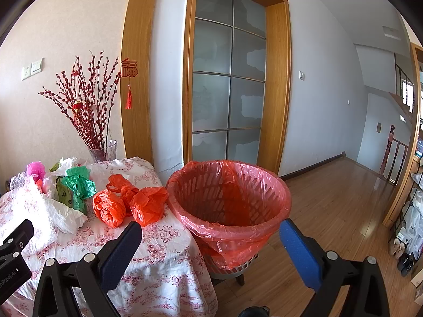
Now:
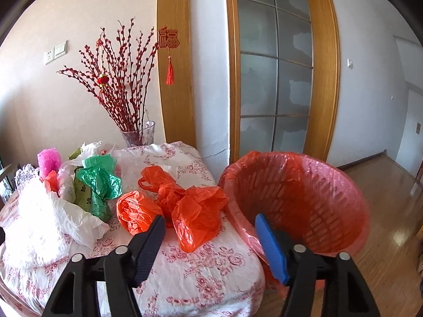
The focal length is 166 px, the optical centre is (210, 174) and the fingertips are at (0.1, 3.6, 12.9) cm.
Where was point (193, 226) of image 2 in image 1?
[144, 210]
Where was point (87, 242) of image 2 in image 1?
[72, 229]
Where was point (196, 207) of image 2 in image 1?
[145, 199]
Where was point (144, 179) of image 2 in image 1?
[110, 183]
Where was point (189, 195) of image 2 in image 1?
[141, 192]
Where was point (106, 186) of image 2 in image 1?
[83, 189]
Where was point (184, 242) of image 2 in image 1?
[137, 220]
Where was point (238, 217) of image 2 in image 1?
[175, 205]
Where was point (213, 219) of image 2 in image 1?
[158, 207]
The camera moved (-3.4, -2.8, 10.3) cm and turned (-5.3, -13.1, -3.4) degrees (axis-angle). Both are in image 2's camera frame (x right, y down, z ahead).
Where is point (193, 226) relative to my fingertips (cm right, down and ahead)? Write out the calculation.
Match in image 1: (144, 210)
Lens distortion: small
Corrected for the turn = (144, 210) rotated by (5.3, 13.1, 3.4) degrees = (184, 190)
Shift in y = 190 - 226 = -36 px
Pixels from centre = 190 - 174 = 16 px
Depth = (focal length × move down - pixels from centre × move ahead) / shift = (166 × (-2.8) - 16 × 10.3) / (-36) = (-464.8 - 164.8) / (-36) = -629.6 / (-36) = 17.5 cm
Right of the camera ≈ -1.9 cm
Down from the camera ≈ 5.7 cm
Offset = (right, down, depth) - fingertips = (-1.9, 5.7, 17.5) - (0.1, 3.6, 12.9) = (-2.0, 2.1, 4.6) cm
If I closed now, would that point be between the fingertips? no
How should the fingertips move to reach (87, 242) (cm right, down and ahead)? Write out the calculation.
Match in image 1: (72, 229)
Lens distortion: large, but it mostly cancels out here
Corrected for the turn = (72, 229) rotated by (5.3, 13.1, 3.4) degrees = (127, 200)
Shift in y = 200 - 242 = -42 px
Pixels from centre = 200 - 174 = 26 px
Depth = (focal length × move down - pixels from centre × move ahead) / shift = (166 × (-2.8) - 26 × 10.3) / (-42) = (-464.8 - 267.8) / (-42) = -732.6 / (-42) = 17.4 cm
Right of the camera ≈ -17.7 cm
Down from the camera ≈ 9.8 cm
Offset = (right, down, depth) - fingertips = (-17.7, 9.8, 17.4) - (0.1, 3.6, 12.9) = (-17.8, 6.2, 4.5) cm
If I closed now, would that point be between the fingertips? no
